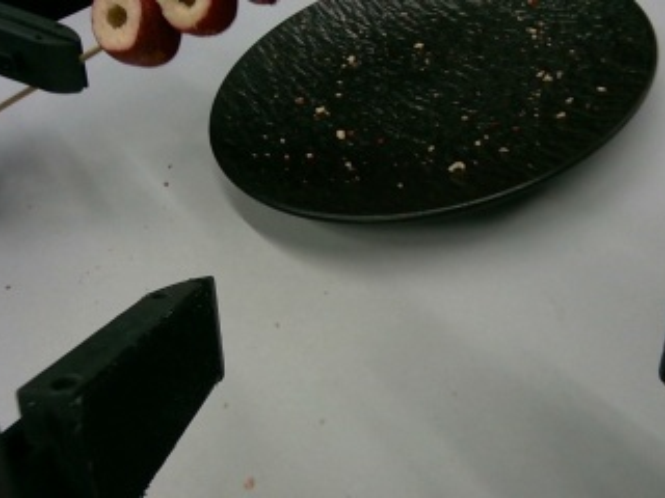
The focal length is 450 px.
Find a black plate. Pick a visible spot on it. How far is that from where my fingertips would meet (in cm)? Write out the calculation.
Where the fingertips would meet: pixel (433, 275), depth: about 11.2 cm
Black plate: pixel (404, 108), depth: about 21.8 cm
Forward = object depth - fingertip depth = 21.8 - 11.2 = 10.6 cm
Right of the fingertips: about -0.6 cm
Down from the fingertips: about -7.4 cm
Total distance = sqrt(forward^2 + right^2 + down^2) = sqrt(10.6^2 + (-0.6)^2 + (-7.4)^2) = 12.9 cm
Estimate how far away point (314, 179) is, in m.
0.19
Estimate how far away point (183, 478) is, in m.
0.14
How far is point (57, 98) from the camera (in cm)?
33.6
